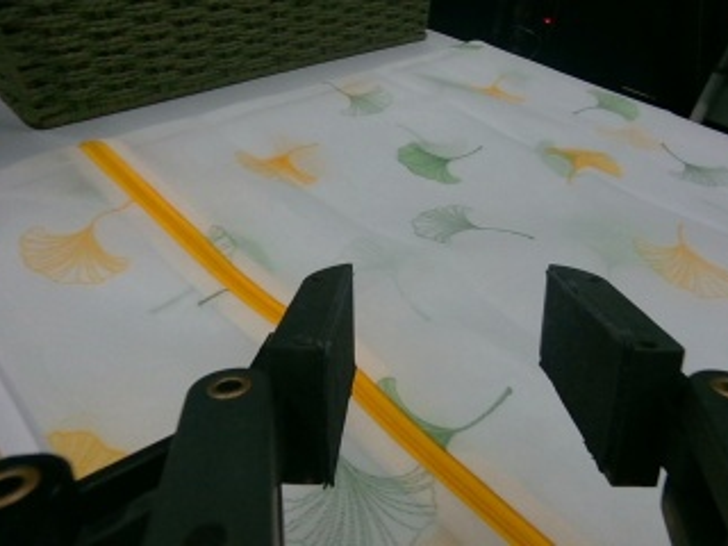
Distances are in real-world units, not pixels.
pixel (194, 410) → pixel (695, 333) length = 0.23 meters
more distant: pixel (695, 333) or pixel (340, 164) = pixel (340, 164)
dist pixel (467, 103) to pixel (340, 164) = 0.15 meters
